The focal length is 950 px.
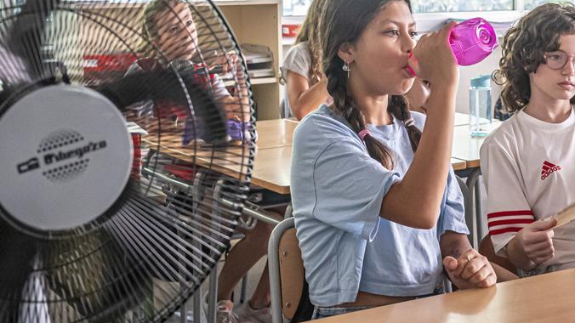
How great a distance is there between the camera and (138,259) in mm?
944

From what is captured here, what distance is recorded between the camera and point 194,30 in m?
0.95

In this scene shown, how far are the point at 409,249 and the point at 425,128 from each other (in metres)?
0.25

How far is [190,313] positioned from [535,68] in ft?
5.64

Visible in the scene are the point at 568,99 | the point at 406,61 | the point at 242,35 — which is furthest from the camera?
the point at 242,35

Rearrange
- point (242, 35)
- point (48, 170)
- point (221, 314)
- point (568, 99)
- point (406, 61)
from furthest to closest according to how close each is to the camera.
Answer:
1. point (242, 35)
2. point (221, 314)
3. point (568, 99)
4. point (406, 61)
5. point (48, 170)

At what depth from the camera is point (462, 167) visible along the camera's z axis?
8.59 ft

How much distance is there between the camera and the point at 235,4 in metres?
4.49

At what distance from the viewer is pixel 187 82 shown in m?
0.97

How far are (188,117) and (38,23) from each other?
175 mm

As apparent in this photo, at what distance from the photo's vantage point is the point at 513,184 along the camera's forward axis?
6.59 ft

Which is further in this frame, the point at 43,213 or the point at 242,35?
the point at 242,35

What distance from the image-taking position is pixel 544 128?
208 cm

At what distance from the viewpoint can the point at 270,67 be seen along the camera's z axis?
445 cm

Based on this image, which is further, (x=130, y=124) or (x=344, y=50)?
(x=344, y=50)

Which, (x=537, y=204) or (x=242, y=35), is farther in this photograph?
(x=242, y=35)

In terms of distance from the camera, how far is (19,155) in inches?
34.1

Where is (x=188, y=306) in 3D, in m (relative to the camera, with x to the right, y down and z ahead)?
(-0.35, 0.51, 3.36)

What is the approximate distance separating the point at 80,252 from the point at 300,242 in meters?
0.75

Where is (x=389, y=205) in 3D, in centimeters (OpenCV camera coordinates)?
(17, 7, 156)

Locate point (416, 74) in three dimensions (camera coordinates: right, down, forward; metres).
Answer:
(0.23, -0.16, 1.70)

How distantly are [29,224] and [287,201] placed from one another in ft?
6.70

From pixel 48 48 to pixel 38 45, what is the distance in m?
0.01
